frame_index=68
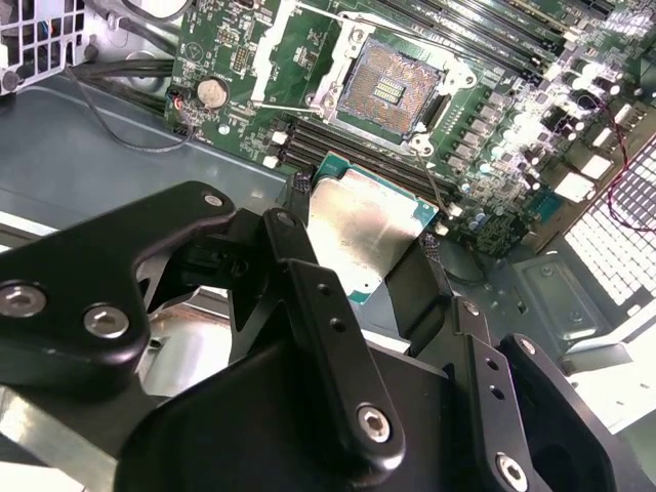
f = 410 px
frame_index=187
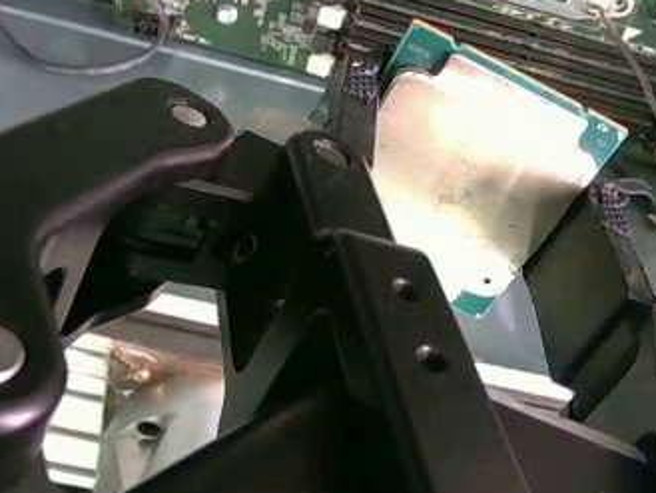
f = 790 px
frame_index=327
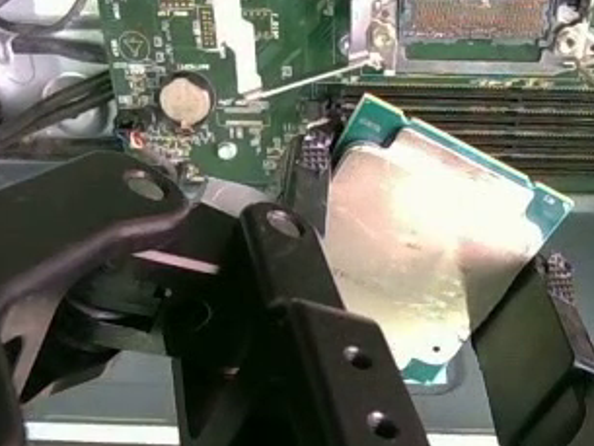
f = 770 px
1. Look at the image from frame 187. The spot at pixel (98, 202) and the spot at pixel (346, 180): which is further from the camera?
The spot at pixel (346, 180)
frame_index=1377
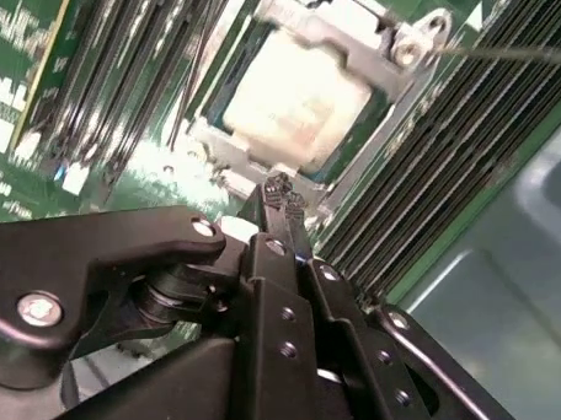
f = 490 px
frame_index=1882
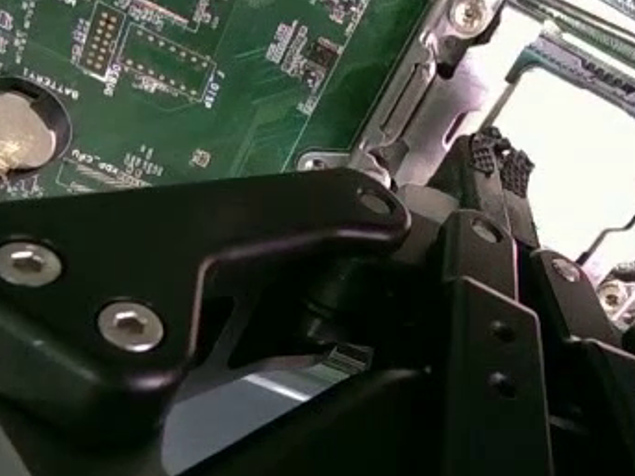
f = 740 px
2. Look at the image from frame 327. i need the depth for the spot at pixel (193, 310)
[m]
Roughly 0.115 metres
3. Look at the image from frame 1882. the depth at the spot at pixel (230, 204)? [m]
Roughly 0.099 metres
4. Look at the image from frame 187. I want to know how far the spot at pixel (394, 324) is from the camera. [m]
Roughly 0.083 metres
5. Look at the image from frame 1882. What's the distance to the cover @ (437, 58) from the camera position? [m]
Roughly 0.156 metres
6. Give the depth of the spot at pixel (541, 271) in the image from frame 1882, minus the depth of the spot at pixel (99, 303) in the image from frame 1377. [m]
0.025 metres
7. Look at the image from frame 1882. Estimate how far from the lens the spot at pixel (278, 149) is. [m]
Roughly 0.178 metres
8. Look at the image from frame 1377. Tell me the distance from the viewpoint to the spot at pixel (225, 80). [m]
Roughly 0.177 metres
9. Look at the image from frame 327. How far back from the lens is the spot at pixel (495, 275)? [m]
Roughly 0.150 metres
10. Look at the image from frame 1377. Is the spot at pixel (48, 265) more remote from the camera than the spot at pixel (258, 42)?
No
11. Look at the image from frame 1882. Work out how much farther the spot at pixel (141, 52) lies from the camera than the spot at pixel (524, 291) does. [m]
Roughly 0.049 metres
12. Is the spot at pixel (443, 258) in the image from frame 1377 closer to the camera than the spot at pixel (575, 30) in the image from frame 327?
Yes
